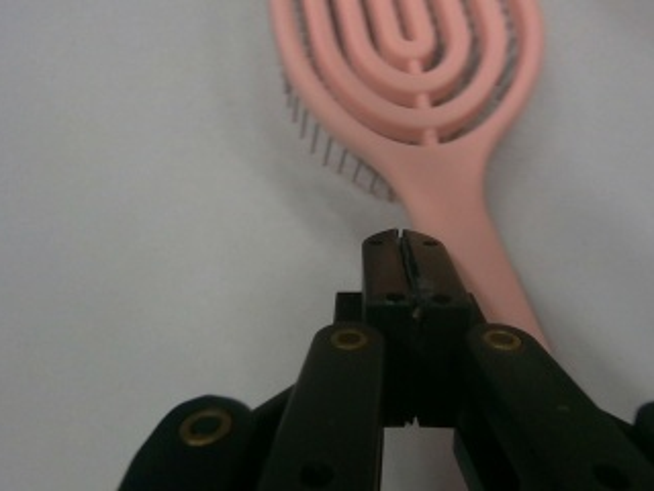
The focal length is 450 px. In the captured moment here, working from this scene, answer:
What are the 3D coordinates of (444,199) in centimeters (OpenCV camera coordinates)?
(2.7, -1.1, 10.1)

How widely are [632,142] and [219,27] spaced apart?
147 millimetres

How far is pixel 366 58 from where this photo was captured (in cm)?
11.6

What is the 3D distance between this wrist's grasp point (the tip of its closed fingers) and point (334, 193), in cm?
3.7

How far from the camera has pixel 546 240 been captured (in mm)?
127

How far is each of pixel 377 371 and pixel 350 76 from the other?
8.2 cm

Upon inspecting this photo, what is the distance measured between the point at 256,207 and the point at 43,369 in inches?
2.92

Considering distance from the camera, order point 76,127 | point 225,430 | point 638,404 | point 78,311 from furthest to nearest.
point 76,127
point 78,311
point 638,404
point 225,430

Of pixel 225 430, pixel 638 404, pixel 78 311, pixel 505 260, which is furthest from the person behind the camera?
pixel 78 311

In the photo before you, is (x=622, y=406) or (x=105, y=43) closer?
(x=622, y=406)

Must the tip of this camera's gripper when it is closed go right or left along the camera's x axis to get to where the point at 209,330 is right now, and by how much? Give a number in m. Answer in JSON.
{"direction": "left", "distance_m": 0.049}

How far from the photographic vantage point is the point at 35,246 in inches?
5.56

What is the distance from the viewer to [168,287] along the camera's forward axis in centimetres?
13.3

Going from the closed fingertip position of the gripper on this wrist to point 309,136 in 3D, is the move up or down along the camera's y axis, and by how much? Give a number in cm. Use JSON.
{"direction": "up", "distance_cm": 4.2}

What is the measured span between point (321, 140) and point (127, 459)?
106 mm

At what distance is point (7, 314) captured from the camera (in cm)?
13.5

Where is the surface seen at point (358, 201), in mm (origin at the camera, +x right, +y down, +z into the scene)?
(10, -13, 136)

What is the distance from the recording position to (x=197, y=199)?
0.464 feet

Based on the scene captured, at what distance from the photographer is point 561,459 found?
0.048 m

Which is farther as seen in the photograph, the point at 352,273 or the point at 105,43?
the point at 105,43

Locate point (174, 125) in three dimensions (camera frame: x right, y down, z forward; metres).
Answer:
(-0.051, -0.040, 0.152)

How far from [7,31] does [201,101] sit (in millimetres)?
84

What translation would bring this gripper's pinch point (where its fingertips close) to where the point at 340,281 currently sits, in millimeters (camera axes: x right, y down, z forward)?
(-12, 4, 17)

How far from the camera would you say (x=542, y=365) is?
0.065 m

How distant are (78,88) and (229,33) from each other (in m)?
0.056

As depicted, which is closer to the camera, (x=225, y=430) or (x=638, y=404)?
(x=225, y=430)

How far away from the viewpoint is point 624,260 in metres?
0.122
